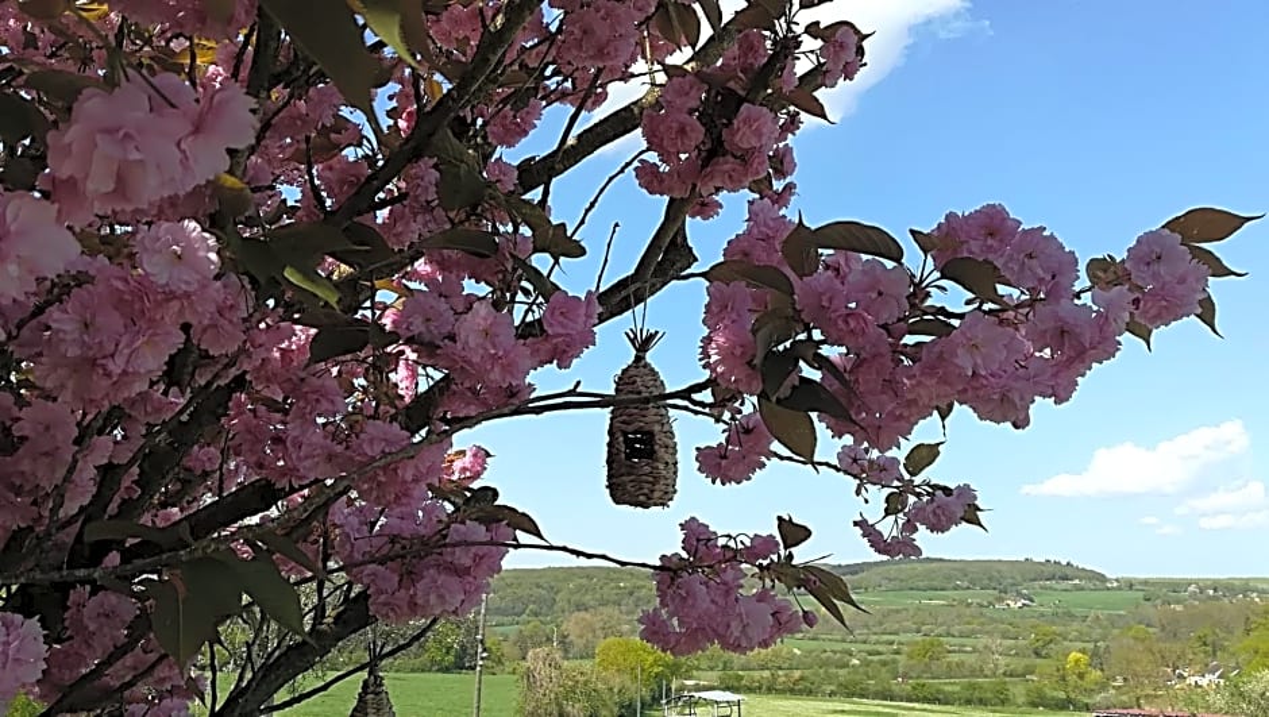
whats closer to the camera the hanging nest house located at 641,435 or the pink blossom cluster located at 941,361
the pink blossom cluster
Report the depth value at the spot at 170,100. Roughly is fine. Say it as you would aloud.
one hundred twenty-four centimetres
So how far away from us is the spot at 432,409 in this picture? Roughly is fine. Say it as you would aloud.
one hundred eighty-seven centimetres
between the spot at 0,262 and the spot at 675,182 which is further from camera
the spot at 675,182
